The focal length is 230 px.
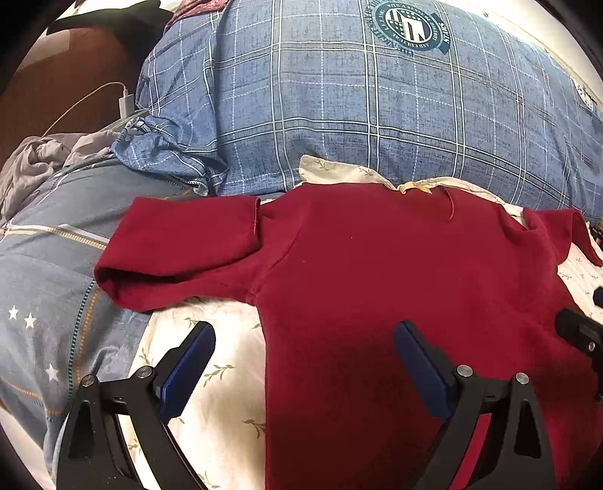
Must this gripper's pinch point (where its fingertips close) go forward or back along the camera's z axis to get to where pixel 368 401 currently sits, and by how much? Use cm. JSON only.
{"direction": "back", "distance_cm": 1.9}

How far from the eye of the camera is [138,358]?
14.9 cm

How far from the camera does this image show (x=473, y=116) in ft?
0.848

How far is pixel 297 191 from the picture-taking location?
28.3 cm

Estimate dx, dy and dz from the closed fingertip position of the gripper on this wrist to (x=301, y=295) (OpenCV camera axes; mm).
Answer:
(-2, -8, 32)

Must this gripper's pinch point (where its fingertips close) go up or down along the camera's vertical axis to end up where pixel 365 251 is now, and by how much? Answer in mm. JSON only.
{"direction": "up", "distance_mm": 40}

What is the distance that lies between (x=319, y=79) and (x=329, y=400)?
15.70 inches

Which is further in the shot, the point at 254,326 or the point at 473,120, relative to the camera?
the point at 473,120

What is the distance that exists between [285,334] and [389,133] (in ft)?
1.036

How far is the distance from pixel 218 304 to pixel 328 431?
132mm

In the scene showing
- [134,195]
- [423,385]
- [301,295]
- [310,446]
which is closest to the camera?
[423,385]

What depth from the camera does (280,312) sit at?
154mm

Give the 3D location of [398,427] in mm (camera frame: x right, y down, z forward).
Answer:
(53, 96, 97)

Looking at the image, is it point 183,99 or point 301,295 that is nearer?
point 301,295

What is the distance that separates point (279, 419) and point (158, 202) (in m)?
0.255

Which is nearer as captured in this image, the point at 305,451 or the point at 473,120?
the point at 305,451

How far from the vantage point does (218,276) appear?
0.183m

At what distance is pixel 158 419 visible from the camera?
0.144 ft

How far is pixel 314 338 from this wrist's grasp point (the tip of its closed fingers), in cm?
2.2

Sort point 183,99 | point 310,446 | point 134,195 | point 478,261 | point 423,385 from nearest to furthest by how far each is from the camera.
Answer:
point 423,385, point 310,446, point 478,261, point 134,195, point 183,99

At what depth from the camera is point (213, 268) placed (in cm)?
20.1

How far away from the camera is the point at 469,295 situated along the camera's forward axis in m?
0.155

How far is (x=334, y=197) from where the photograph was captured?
0.270m

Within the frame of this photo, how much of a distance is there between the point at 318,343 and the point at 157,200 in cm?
23.9

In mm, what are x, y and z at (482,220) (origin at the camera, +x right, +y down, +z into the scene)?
(238, -49, 241)

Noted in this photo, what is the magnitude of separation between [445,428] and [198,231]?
0.240 meters

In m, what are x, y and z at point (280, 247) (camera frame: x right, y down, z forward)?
(-0.021, -0.008, 0.205)
